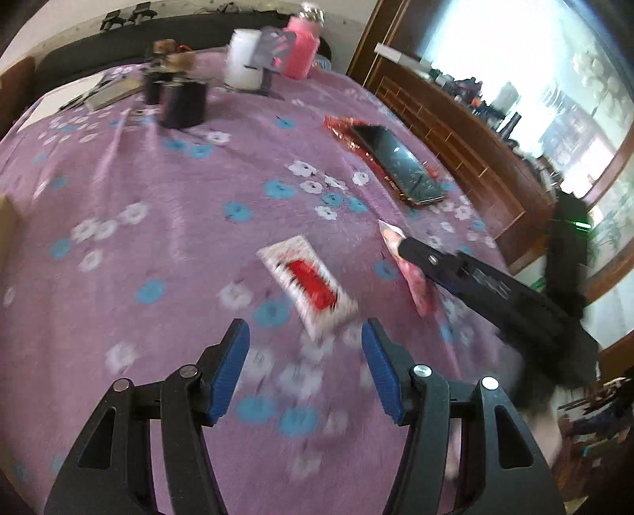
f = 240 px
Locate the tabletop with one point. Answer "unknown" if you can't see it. (167,222)
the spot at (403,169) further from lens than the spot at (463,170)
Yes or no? no
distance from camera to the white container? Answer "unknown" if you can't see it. roughly 28.7 cm
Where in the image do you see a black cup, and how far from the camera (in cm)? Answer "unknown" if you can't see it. (184,104), 20.6 cm
